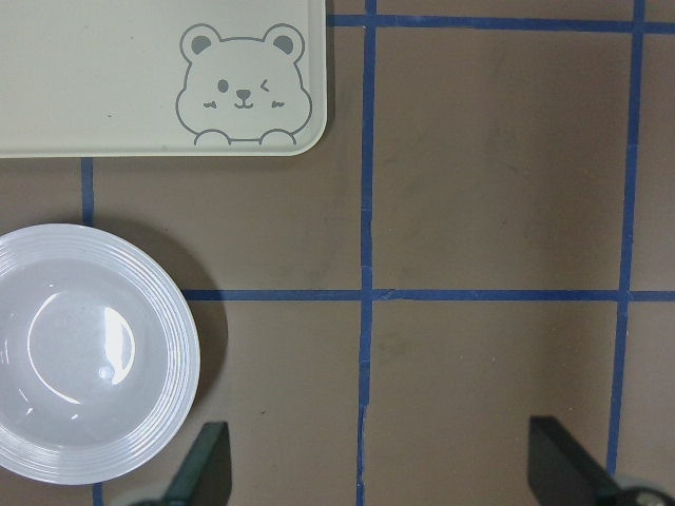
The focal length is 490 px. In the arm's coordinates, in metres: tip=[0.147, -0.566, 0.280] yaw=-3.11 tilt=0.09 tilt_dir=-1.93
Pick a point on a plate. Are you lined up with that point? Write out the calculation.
Plate: at (99, 343)
Going straight down, the gripper lands at: (343, 308)
Offset right in the image: about -0.217 m
Offset up in the image: about -0.025 m
Image right, in the arm's axes = (cos(yaw), sin(yaw)) = (cos(-3.11), sin(-3.11)) = (-1.000, -0.032)
Image up, in the arm's axes = (-sin(yaw), cos(yaw)) = (0.032, -1.000)
Move = offset right * image right + offset up * image up = -0.217 * (-1.000, -0.032) + (-0.025) * (0.032, -1.000) = (0.216, 0.032) m
Target = tip + move = (0.147, -0.566) + (0.216, 0.032) = (0.363, -0.534) m
Length of the move = sqrt(0.216^2 + 0.032^2) = 0.218 m
Lined up (within 0.02 m)? 0.218 >= 0.02, so no
